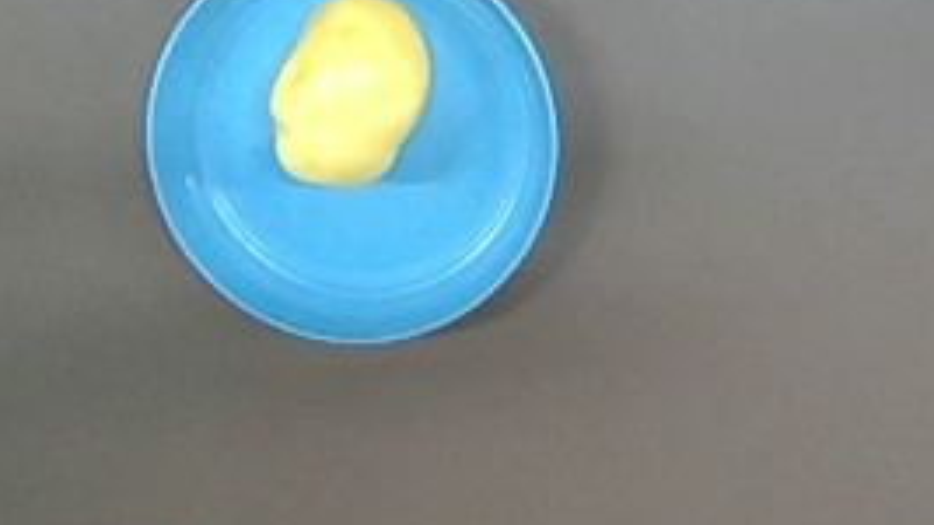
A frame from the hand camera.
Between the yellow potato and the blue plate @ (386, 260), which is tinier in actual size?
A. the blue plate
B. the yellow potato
B
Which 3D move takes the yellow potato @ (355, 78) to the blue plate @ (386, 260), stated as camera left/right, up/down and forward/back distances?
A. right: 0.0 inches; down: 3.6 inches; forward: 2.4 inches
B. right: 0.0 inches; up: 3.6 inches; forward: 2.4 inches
A
